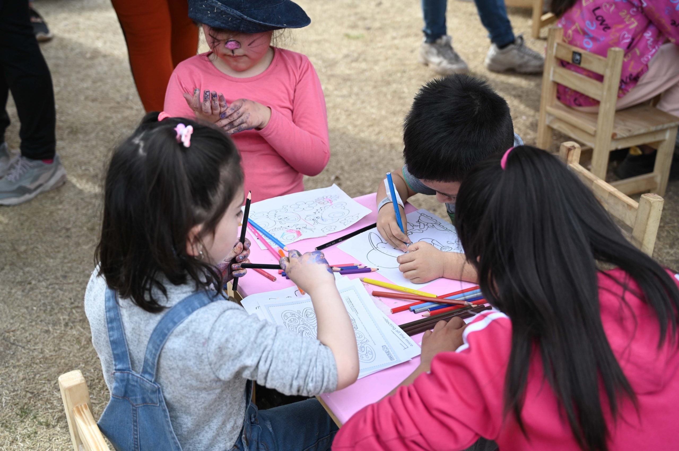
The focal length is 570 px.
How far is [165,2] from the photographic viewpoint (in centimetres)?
225

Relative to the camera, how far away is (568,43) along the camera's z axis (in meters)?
2.84

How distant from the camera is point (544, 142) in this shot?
3.19 metres

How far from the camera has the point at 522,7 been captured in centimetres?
534

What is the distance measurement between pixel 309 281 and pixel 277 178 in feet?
2.85

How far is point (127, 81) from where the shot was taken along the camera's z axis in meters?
4.25

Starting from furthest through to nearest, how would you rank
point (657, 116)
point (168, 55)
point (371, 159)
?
point (371, 159)
point (657, 116)
point (168, 55)

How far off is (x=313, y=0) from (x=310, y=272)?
5256mm

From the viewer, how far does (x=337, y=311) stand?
3.10 ft

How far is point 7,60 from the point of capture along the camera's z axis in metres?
2.59

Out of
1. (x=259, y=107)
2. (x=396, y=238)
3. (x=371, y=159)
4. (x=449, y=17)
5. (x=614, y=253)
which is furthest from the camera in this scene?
(x=449, y=17)

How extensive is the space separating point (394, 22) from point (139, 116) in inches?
98.4

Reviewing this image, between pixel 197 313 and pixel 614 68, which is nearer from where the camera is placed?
pixel 197 313

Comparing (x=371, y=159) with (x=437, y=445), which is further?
(x=371, y=159)

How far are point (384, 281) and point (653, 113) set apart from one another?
2213 millimetres

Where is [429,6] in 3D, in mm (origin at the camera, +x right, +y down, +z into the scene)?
(639, -1562, 4055)

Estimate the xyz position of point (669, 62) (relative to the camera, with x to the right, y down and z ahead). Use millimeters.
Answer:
(1529, -757, 2645)

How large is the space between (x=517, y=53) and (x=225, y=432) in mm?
3820

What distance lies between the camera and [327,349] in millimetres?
889

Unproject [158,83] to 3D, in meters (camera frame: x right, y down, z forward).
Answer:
(-0.74, -0.58, 2.32)

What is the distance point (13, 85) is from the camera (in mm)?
2646

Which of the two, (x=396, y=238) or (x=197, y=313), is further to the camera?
(x=396, y=238)

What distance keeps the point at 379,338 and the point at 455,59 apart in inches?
138
